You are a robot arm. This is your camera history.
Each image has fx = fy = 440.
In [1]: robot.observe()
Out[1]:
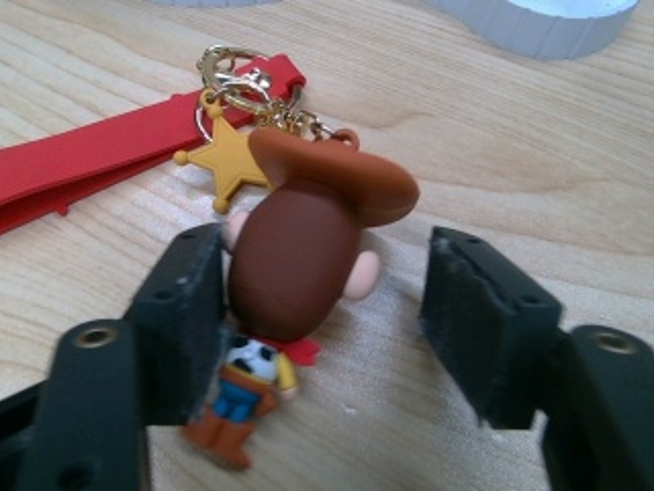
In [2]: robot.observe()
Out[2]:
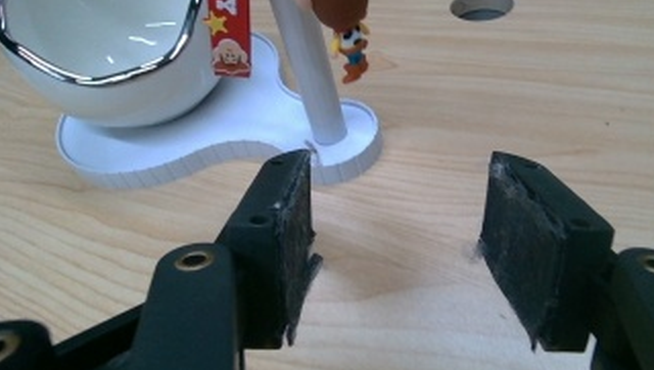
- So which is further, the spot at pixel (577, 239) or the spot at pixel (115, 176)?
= spot at pixel (115, 176)
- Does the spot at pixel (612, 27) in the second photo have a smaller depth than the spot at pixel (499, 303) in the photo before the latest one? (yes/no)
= no
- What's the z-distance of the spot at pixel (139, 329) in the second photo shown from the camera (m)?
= 0.060
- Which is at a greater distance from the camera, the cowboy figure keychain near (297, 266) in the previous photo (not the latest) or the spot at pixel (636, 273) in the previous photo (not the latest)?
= spot at pixel (636, 273) in the previous photo (not the latest)
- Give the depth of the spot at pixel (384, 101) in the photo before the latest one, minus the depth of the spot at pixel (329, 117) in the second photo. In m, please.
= -0.102
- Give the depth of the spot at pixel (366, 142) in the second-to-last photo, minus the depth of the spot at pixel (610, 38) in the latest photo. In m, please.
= -0.148
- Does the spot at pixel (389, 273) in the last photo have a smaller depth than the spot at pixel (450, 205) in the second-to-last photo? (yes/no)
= no
